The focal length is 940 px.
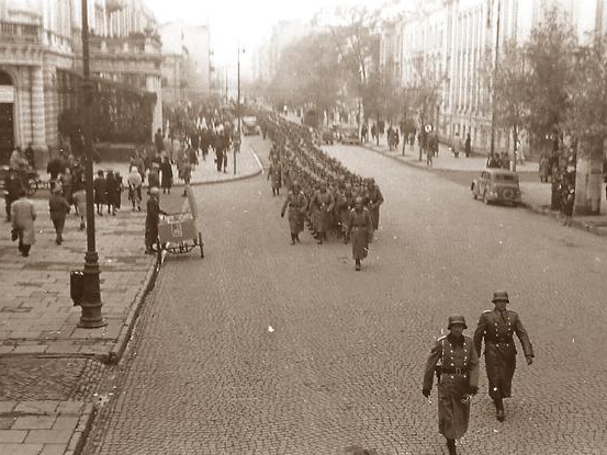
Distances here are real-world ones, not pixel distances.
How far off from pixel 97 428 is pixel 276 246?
41.2ft

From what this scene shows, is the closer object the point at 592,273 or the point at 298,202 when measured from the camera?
the point at 592,273

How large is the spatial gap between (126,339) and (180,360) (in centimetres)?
127

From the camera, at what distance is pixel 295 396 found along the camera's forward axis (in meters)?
11.0

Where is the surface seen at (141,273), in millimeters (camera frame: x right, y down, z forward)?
(-3180, 903, 18546)

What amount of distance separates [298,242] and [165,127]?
45102 mm

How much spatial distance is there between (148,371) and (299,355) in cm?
201

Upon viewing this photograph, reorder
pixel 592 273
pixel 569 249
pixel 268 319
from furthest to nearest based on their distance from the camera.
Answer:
pixel 569 249 > pixel 592 273 > pixel 268 319

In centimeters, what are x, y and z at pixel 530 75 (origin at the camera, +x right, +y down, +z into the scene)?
(775, -520, 3199)

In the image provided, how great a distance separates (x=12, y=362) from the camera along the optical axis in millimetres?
12079

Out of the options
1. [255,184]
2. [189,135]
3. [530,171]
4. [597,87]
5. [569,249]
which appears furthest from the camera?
[189,135]

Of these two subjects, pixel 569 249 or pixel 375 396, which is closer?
pixel 375 396

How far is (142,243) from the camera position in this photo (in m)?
22.5

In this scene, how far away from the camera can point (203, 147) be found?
5195cm

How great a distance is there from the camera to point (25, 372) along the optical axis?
1165 cm

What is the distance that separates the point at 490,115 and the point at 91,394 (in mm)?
47313

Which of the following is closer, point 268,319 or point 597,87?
point 268,319

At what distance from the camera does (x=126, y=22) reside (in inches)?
3043

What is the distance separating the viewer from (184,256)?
2110 centimetres

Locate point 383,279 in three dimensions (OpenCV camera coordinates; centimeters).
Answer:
(155, 100, 1819)

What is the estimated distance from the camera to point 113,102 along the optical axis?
48.6 meters

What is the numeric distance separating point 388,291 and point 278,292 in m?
1.98

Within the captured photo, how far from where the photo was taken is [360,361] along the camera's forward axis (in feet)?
40.7
